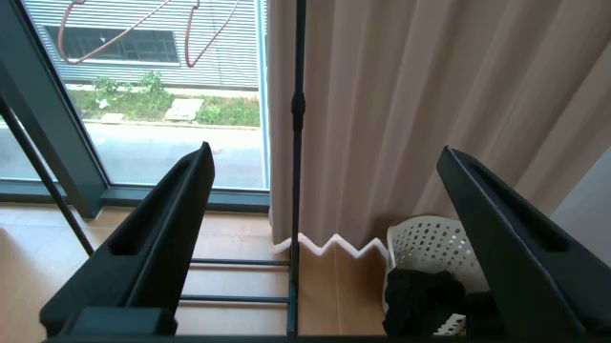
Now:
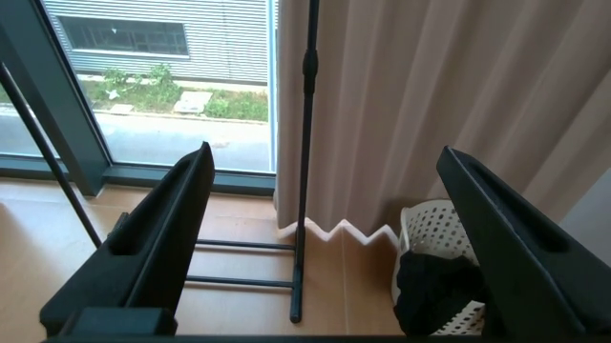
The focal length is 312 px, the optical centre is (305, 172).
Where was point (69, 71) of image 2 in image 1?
[56, 80]
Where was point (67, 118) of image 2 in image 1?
[57, 128]
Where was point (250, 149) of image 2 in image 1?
[243, 154]
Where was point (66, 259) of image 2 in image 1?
hidden
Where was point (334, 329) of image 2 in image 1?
out of view
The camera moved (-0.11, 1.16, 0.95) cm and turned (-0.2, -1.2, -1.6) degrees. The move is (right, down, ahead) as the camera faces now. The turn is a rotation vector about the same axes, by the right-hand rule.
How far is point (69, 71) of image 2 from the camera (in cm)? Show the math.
Match in image 1: (56, 80)
Lens distortion: small
With the camera's turn undone = (56, 80) rotated by (0.2, 1.2, 1.6) degrees = (69, 74)
Disparity in y = 74 - 71 = 3 px, too small to triangulate
Depth ≈ 126.8 cm
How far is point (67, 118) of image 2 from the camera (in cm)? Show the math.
Match in image 1: (57, 128)
Lens distortion: small
With the camera's turn undone = (57, 128) rotated by (0.2, 1.2, 1.6) degrees = (69, 121)
Disparity in y = 121 - 118 = 3 px, too small to triangulate
Depth ≈ 128.1 cm
